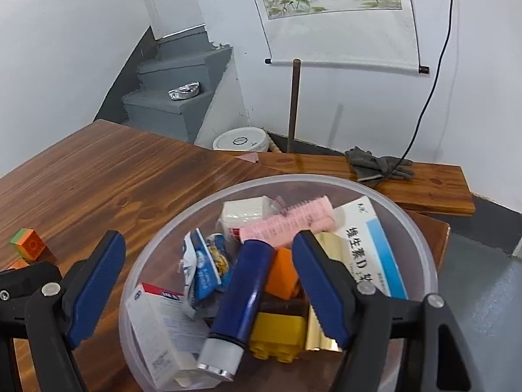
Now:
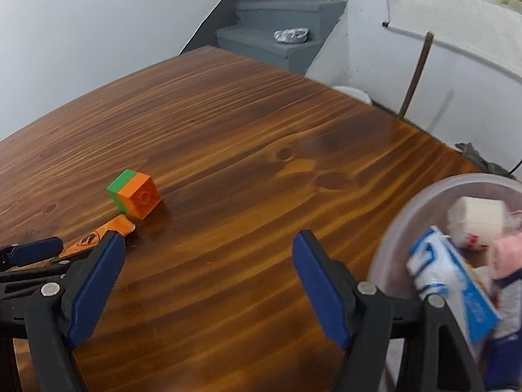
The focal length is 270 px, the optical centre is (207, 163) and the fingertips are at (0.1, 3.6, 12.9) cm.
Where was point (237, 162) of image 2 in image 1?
[93, 212]
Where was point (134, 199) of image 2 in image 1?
[25, 246]
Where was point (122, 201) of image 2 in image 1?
[19, 249]
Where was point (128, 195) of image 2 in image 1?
[21, 243]
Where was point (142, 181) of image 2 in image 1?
[29, 233]
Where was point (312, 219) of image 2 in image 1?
[128, 242]
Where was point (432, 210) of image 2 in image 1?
[201, 218]
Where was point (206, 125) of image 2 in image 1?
[80, 190]
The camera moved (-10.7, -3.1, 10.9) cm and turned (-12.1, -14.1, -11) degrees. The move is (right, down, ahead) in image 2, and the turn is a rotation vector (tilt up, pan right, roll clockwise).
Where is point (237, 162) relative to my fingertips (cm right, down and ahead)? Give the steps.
Same point in image 1: (93, 212)
Lens distortion: too large to triangulate
Depth by eye ≈ 28.1 cm
Right of the camera = (x − centre x) × depth ÷ focal length = (237 − 207) × 28.1 ÷ 270 = 3.1 cm
Down from the camera = (y − centre y) × depth ÷ focal length = (162 − 163) × 28.1 ÷ 270 = -0.1 cm
Offset = (right, down, depth) − fingertips = (3.1, -0.1, 28.1) − (0.1, 3.6, 12.9) = (3.0, -3.7, 15.2) cm
Between the fingers? no
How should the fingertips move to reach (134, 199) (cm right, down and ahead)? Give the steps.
Same point in image 1: (25, 246)
Lens distortion: too large to triangulate
Depth by eye ≈ 23.5 cm
Right of the camera ≈ -6.6 cm
Down from the camera ≈ 3.2 cm
Offset = (right, down, depth) − fingertips = (-6.6, 3.2, 23.5) − (0.1, 3.6, 12.9) = (-6.7, -0.4, 10.6) cm
Between the fingers? no
